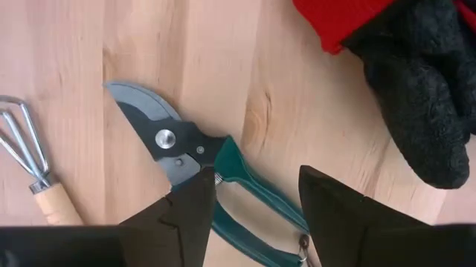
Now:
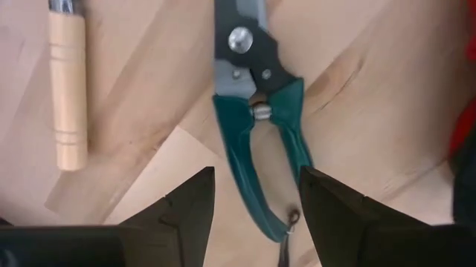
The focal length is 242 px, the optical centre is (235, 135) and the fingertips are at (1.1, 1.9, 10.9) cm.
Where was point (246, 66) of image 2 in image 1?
[182, 152]
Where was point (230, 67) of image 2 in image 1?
[171, 160]
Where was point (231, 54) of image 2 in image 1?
[166, 151]
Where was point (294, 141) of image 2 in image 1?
[256, 187]
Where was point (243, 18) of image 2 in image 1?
[158, 121]
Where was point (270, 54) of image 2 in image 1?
[194, 134]
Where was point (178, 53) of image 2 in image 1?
[133, 168]
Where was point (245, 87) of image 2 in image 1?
[191, 167]
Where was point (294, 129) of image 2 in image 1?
[248, 178]
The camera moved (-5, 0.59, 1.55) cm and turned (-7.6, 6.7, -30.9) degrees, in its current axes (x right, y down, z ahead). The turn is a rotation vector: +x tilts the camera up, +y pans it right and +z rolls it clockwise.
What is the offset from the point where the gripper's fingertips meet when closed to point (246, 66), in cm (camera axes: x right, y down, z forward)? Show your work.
Same point in image 1: (182, 152)
Lens distortion: small
Without the rotation = (182, 152) rotated by (7.6, -6.7, 30.9) degrees = (160, 83)
Parallax in x = 160 - 246 = -86 px
Pixels from centre = 160 - 235 = -75 px
Depth = (focal length * move right - pixels from centre * move ahead) / parallax = (242 * (-5) - (-75) * 1.55) / (-86) = (-1210 - (-116.25)) / (-86) = -1093.75 / (-86) = 12.7 cm
Right of the camera = (x - centre x) * depth / focal length = (246 - 235) * 12.7 / 242 = 0.6 cm
Down from the camera = (y - centre y) * depth / focal length = (66 - 135) * 12.7 / 242 = -3.6 cm
From the fingertips = (right, down, depth) - fingertips = (0.6, -3.6, 12.7) - (1.1, 1.9, 10.9) = (-0.5, -5.5, 1.8) cm
If I closed now, would that point be between the fingertips? no
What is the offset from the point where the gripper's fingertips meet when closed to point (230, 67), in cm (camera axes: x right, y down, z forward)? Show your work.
Same point in image 1: (171, 160)
Lens distortion: small
Without the rotation = (171, 160) rotated by (7.6, -6.7, 30.9) degrees = (145, 84)
Parallax in x = 145 - 230 = -85 px
Pixels from centre = 145 - 235 = -90 px
Depth = (focal length * move right - pixels from centre * move ahead) / parallax = (242 * (-5) - (-90) * 1.55) / (-85) = (-1210 - (-139.5)) / (-85) = -1070.5 / (-85) = 12.6 cm
Right of the camera = (x - centre x) * depth / focal length = (230 - 235) * 12.6 / 242 = -0.3 cm
Down from the camera = (y - centre y) * depth / focal length = (67 - 135) * 12.6 / 242 = -3.5 cm
From the fingertips = (right, down, depth) - fingertips = (-0.3, -3.5, 12.6) - (1.1, 1.9, 10.9) = (-1.4, -5.4, 1.7) cm
If I closed now, would that point be between the fingertips? no
